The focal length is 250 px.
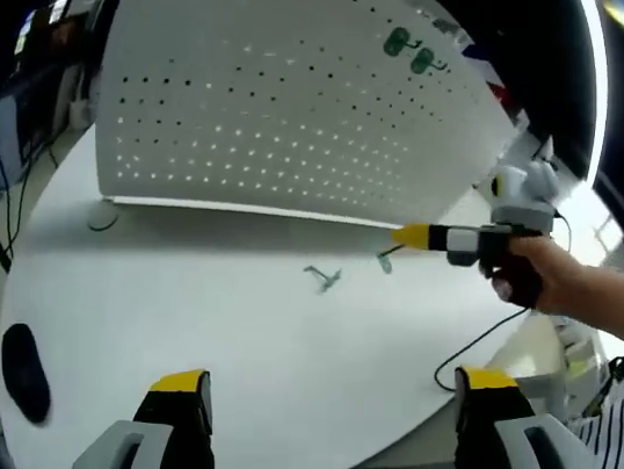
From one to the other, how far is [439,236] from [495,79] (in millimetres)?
4600

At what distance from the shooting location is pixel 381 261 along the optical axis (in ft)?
1.430

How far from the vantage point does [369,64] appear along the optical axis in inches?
9.78

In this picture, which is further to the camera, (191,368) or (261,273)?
(261,273)

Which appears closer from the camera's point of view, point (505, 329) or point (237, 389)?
point (237, 389)

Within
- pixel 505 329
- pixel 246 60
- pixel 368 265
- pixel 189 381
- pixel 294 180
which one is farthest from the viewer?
pixel 505 329

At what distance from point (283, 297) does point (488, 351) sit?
45.9 centimetres

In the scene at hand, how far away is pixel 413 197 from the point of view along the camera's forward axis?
479 mm

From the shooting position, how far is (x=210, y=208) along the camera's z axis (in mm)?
351

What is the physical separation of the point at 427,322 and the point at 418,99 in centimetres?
36.6

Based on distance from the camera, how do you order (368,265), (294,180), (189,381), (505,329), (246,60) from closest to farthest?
(189,381) → (246,60) → (294,180) → (368,265) → (505,329)

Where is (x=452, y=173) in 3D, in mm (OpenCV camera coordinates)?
(294, -136, 451)

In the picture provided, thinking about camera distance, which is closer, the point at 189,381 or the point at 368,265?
the point at 189,381

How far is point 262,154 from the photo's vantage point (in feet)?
1.037

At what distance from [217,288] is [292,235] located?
0.510 ft

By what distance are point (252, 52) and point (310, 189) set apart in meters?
0.230

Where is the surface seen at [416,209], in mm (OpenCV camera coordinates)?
(233, -59, 515)

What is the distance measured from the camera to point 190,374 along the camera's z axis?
0.283 ft

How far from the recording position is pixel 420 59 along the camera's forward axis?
0.815ft

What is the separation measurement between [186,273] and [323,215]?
26.1 cm

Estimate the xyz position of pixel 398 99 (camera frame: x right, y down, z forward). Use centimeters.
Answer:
(11.7, -19.5, 29.7)

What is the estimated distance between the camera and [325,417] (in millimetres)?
209

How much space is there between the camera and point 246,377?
0.696ft
